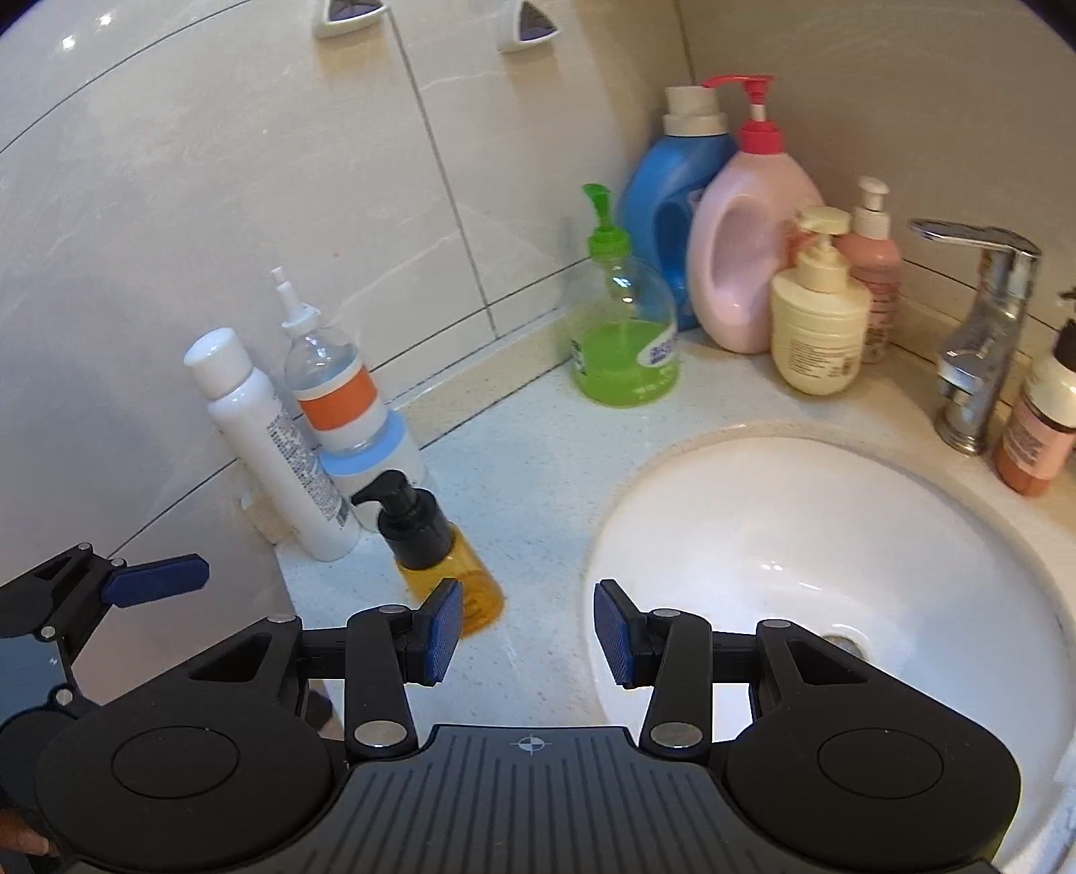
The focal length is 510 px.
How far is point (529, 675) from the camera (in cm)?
25.1
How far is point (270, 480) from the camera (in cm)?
28.0
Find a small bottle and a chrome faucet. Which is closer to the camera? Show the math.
Small bottle: at (431, 550), depth: about 22.5 cm
Chrome faucet: at (958, 423), depth: about 26.8 cm
Comparison: 22.5 < 26.8
Closer to the camera: small bottle
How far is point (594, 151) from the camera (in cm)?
36.8
